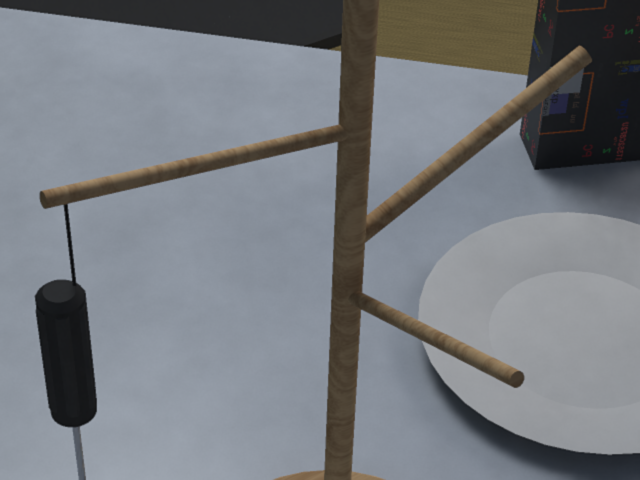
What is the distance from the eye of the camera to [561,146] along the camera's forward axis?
3.525 ft

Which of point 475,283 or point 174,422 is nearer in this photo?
point 174,422

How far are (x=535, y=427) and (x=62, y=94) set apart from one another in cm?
44.5

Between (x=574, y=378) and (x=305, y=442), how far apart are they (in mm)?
167

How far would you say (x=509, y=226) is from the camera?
1.020 metres

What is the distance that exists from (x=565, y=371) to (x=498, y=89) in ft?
0.935

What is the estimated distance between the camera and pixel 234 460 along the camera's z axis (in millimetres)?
889

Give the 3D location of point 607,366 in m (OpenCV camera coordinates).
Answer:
(0.172, 0.076, 0.945)

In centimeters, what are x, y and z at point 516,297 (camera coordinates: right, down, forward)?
(12.3, 3.6, 98.7)

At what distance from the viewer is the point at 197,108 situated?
1128mm

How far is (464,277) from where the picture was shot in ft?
3.240

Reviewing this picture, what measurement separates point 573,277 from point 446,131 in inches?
6.62

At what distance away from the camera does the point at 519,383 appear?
572 mm

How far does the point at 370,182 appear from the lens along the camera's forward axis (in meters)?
1.072

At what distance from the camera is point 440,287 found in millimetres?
977

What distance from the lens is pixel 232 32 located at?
1.961 meters

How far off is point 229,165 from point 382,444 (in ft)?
1.165

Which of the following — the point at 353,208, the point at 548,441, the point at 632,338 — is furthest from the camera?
the point at 632,338

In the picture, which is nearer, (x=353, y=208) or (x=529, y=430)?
(x=353, y=208)

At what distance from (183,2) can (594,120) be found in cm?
103.4

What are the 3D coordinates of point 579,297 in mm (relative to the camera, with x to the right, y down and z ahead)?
(163, 36, 988)

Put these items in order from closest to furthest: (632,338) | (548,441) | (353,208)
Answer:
(353,208) < (548,441) < (632,338)
